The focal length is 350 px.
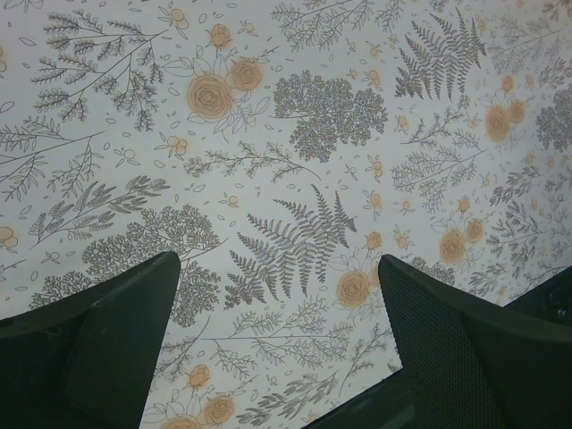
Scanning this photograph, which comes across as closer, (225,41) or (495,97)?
(225,41)

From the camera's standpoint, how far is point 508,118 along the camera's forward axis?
0.45m

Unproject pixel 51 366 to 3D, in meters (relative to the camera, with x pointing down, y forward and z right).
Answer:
(0.029, 0.068, -0.045)

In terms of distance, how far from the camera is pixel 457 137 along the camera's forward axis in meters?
0.42

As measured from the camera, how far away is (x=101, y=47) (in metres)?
0.27

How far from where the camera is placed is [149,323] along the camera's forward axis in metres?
0.12

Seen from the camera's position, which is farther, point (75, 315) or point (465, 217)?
point (465, 217)

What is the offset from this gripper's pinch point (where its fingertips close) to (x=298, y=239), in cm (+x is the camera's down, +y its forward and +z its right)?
(0.3, 19.5, 2.1)

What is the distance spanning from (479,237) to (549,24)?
313 millimetres

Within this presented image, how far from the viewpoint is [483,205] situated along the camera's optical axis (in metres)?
0.44

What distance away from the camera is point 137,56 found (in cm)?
28.4

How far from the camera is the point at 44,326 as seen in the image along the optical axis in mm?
70

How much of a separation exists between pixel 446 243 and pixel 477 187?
0.09m

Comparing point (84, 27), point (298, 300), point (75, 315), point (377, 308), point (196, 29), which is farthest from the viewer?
point (377, 308)

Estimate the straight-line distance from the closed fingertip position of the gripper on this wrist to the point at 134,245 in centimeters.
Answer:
18.3

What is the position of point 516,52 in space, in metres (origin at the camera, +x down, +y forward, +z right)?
(-0.216, 0.452, 0.310)

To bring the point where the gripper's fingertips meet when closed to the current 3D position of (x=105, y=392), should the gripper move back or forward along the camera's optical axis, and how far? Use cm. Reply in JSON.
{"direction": "back", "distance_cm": 6.0}

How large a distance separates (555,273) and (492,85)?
0.938 feet

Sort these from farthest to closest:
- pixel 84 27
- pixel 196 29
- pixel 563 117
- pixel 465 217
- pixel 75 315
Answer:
pixel 563 117 → pixel 465 217 → pixel 196 29 → pixel 84 27 → pixel 75 315

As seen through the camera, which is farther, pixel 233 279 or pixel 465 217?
pixel 465 217

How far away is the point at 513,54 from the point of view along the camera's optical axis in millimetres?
451

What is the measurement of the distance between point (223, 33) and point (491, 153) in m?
0.35

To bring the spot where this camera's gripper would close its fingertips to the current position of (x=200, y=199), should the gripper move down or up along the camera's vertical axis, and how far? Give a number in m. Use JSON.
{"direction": "up", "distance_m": 0.034}

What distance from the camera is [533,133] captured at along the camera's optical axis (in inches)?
18.55

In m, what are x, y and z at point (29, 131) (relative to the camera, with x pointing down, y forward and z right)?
(-0.064, 0.258, -0.187)

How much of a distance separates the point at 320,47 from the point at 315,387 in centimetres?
34.3

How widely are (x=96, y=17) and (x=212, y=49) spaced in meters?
0.09
